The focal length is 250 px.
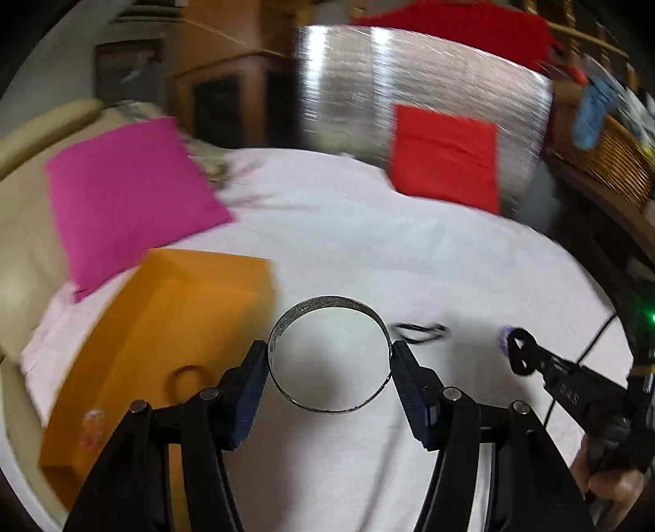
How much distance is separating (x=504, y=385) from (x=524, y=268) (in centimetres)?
30.6

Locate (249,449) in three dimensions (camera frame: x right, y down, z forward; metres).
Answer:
(-0.070, 0.153, 0.183)

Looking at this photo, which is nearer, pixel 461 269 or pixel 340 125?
pixel 461 269

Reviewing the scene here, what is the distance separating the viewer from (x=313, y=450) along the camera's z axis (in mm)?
186

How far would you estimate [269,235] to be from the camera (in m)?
0.455

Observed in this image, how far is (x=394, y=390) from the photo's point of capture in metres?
0.231

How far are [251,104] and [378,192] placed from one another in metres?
0.576

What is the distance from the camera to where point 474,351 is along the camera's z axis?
26.0 centimetres

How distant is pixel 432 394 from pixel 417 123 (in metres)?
0.926

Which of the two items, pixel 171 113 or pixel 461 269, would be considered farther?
pixel 171 113

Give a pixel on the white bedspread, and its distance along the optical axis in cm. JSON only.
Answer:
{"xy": [369, 246], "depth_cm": 42.4}

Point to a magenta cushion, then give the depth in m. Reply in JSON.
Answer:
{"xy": [127, 197], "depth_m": 0.346}

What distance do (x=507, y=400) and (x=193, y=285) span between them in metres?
0.435

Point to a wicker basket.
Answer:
(614, 160)

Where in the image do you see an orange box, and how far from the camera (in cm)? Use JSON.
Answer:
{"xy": [172, 311], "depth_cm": 29.3}

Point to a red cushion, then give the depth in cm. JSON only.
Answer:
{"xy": [444, 156], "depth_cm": 69.6}

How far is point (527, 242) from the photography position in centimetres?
49.3

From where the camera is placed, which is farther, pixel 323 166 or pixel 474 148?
pixel 474 148

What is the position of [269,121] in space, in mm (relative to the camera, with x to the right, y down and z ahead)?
(-217, -604, 797)

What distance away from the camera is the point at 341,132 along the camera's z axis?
0.900m

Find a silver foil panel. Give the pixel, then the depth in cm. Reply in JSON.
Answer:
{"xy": [409, 74], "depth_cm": 65.3}

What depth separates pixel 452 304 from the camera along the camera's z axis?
0.319 meters

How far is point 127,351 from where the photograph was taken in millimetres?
244
